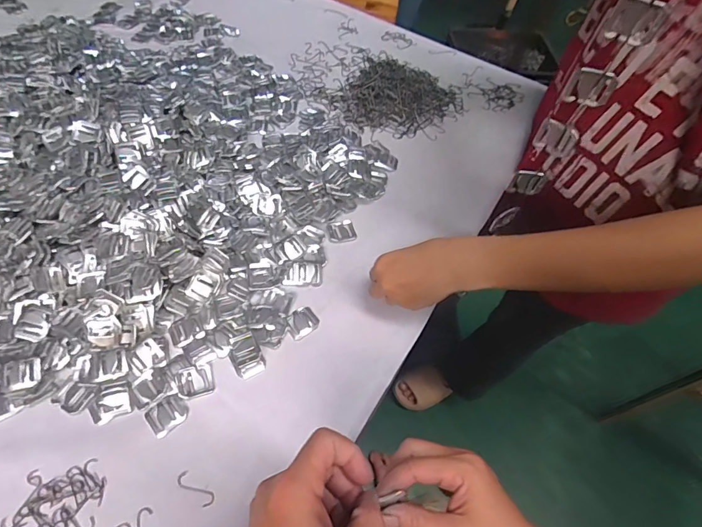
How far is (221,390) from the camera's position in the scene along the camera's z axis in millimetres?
421

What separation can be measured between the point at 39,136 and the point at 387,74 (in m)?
0.48

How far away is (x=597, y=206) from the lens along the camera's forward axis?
1.802 feet

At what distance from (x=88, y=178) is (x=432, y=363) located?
94.9 centimetres

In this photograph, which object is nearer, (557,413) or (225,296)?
(225,296)

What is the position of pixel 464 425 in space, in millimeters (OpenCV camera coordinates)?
(306, 439, 1188)

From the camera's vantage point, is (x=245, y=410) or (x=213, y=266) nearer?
(x=245, y=410)

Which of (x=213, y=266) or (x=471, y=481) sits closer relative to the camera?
(x=471, y=481)

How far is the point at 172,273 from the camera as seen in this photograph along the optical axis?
0.44 m

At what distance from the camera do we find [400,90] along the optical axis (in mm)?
672

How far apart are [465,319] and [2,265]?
974 millimetres

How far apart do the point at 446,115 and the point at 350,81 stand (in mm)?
168

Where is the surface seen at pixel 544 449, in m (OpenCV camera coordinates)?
(0.515, 0.501, 1.191)

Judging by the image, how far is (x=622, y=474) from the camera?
47.28 inches

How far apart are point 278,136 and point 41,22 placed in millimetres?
487

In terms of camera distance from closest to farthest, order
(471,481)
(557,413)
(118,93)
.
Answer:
(471,481), (118,93), (557,413)

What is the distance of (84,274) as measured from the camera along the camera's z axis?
1.410 ft

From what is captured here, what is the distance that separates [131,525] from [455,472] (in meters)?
0.27

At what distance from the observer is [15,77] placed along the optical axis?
540mm

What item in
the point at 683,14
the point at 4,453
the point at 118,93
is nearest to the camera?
the point at 4,453

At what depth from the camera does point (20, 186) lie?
45.6 cm

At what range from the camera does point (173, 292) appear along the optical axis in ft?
1.52

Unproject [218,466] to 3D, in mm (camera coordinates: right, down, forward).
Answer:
(-122, 185, 385)
